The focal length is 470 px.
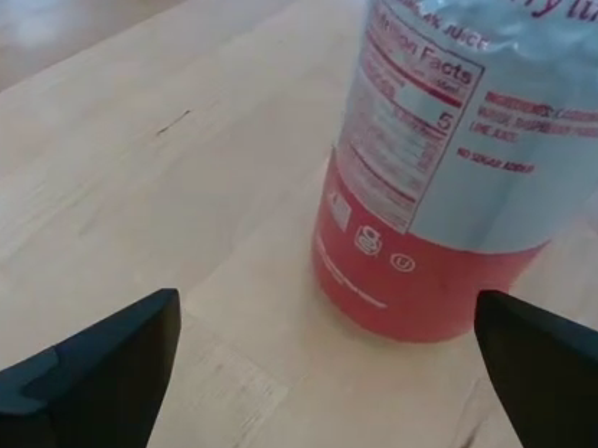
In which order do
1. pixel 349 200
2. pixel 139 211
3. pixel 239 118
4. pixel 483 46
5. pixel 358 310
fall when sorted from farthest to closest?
pixel 239 118, pixel 139 211, pixel 358 310, pixel 349 200, pixel 483 46

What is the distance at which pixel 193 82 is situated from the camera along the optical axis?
229mm

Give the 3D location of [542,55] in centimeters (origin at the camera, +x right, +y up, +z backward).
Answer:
(3.6, 2.5, -7.0)

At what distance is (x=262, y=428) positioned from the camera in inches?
5.31

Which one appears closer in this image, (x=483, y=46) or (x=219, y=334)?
(x=483, y=46)

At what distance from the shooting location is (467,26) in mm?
73

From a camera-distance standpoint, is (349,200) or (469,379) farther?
(469,379)

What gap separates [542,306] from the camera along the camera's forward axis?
17.4cm

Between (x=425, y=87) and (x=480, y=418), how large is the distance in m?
0.11

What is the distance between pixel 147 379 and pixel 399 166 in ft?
0.21

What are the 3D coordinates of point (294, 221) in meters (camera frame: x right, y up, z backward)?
(-0.002, 0.001, -0.183)

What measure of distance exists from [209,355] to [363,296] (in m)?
0.05

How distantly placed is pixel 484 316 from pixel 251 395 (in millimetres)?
73

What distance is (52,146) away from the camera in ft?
0.63

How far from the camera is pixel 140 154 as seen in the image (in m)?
0.20

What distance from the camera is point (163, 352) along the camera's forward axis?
0.307 feet

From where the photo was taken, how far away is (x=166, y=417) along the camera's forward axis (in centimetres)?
13.3

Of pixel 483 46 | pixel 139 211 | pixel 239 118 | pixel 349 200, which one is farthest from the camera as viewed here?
pixel 239 118

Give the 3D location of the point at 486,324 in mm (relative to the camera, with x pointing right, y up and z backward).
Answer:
(41, -22, -103)

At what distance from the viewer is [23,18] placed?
24.6cm

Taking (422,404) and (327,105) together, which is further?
(327,105)

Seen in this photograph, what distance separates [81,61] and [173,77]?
4.7 centimetres

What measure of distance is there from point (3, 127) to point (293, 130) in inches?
4.95
